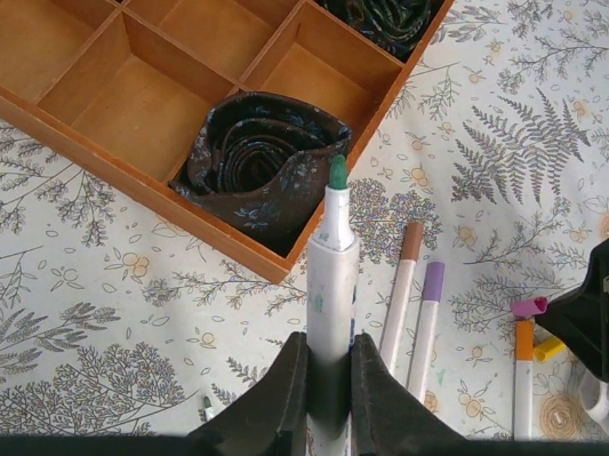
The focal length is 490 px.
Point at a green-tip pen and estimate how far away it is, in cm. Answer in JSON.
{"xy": [331, 269], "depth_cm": 11.2}
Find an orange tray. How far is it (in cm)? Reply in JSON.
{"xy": [47, 137], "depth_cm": 29.9}
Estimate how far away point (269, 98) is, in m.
0.294
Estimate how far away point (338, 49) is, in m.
0.362
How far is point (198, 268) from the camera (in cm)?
33.1
